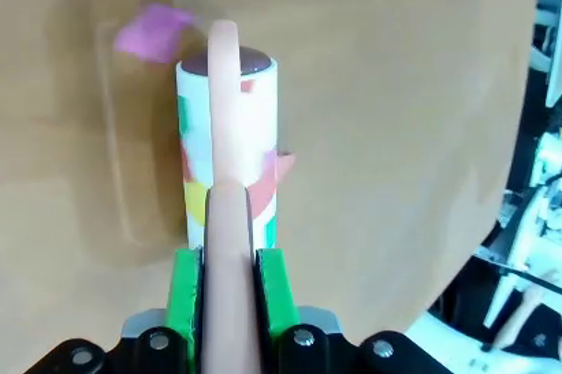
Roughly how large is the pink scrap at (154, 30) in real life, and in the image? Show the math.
Physical size ≈ 2.8 cm
Opposite edges: (143, 61), (165, 3)
Size in pixels = √((165 − 143)² + (61 − 3)²) = 62 px
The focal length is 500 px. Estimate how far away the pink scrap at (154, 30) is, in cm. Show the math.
Depth = focal length × physical size ÷ size in pixels = 500 × 2.8 ÷ 62 = 22.6 cm
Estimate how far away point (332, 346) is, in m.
0.103
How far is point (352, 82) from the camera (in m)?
0.339
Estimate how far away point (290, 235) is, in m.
0.340
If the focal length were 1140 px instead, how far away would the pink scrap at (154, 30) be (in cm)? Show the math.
Depth = focal length × physical size ÷ size in pixels = 1140 × 2.8 ÷ 62 = 51.5 cm
